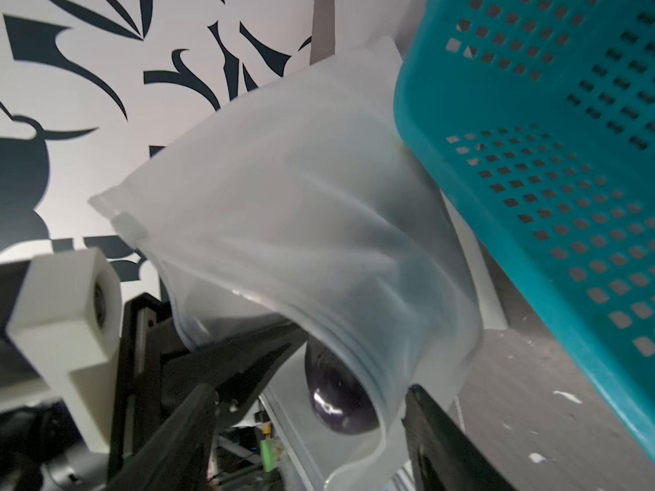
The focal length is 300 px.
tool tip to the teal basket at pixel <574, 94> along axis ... 15.1 centimetres.
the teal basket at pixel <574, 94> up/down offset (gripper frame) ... 7.6 centimetres up.
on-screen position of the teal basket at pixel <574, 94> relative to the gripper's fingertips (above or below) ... Above.
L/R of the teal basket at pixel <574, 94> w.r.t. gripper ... Right.
